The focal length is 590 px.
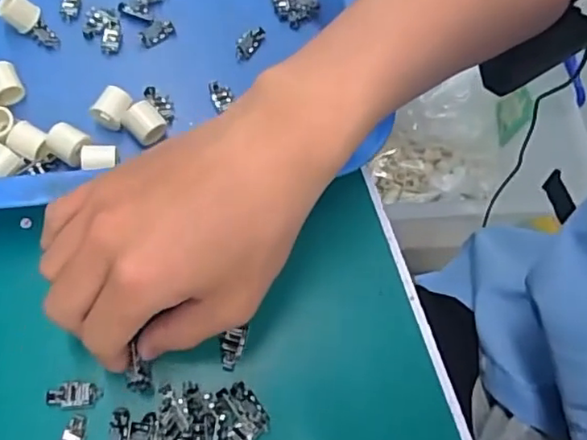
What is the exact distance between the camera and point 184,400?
29.3 centimetres

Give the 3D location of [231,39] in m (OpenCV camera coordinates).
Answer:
(-0.040, -0.116, 0.374)

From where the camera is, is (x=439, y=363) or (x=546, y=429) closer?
(x=439, y=363)

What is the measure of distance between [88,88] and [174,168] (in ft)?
0.47

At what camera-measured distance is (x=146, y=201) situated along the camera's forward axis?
9.35 inches

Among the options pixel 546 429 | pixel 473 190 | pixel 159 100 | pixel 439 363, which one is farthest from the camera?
pixel 473 190

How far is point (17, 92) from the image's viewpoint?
1.105 ft

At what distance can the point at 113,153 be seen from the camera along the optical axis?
1.069 feet

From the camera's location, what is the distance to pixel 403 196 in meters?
0.94

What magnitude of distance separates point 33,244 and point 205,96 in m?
0.13

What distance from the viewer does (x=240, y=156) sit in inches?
9.63

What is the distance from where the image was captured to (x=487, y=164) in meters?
0.96

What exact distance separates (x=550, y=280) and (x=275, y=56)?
21.2 centimetres

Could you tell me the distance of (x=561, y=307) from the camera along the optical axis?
349mm

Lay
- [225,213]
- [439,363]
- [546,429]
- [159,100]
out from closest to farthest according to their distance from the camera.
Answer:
[225,213] → [439,363] → [159,100] → [546,429]

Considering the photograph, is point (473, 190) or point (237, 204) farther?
point (473, 190)

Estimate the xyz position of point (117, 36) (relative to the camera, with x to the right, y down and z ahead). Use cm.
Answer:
(-11.1, -11.6, 36.4)

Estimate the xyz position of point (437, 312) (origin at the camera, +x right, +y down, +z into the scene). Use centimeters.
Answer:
(11.7, 7.5, 50.0)

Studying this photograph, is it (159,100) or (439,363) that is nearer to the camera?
(439,363)

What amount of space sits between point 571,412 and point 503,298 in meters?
0.14

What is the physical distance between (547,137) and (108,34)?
0.67m

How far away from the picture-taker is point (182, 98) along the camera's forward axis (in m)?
0.35

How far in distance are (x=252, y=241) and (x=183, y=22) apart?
196 mm
